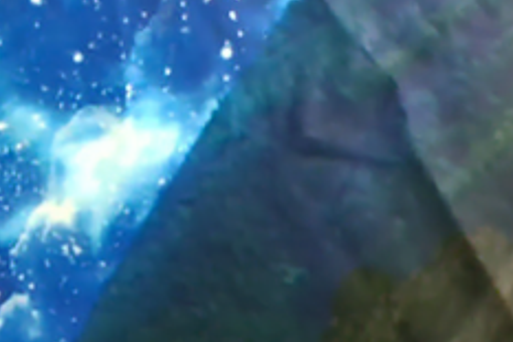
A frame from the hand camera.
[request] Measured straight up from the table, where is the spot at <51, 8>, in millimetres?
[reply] 0 mm
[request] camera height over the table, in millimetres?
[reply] 422 mm
